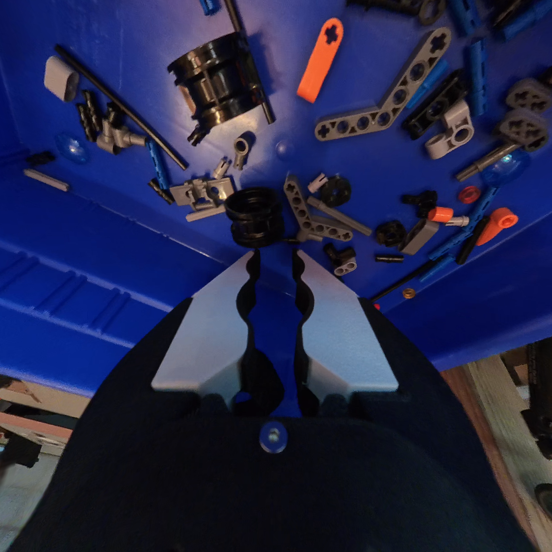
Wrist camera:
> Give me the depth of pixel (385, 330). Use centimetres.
8.0 centimetres.
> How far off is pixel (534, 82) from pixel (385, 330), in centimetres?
10.4 centimetres.
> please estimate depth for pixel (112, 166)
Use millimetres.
133 millimetres.
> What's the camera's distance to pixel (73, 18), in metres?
0.092 metres.
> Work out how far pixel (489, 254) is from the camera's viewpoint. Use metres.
0.137 metres.
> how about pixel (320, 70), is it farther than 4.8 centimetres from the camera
Yes.
